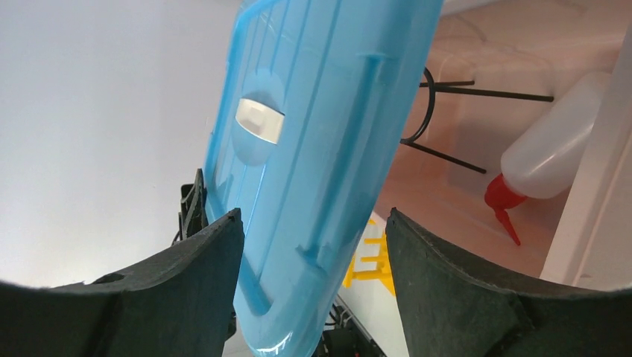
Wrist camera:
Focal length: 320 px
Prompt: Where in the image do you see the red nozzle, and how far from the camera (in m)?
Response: (504, 193), 0.315 m

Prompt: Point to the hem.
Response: The camera can't see the hem from here.

